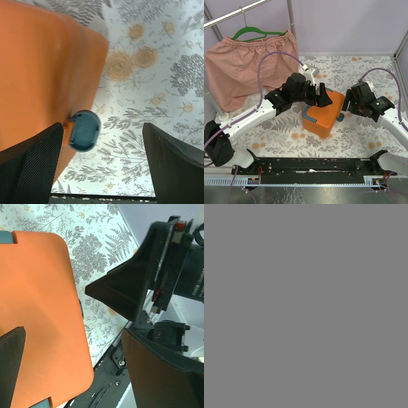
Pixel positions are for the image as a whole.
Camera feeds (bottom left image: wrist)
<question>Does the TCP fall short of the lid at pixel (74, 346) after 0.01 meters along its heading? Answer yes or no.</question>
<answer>Yes.</answer>
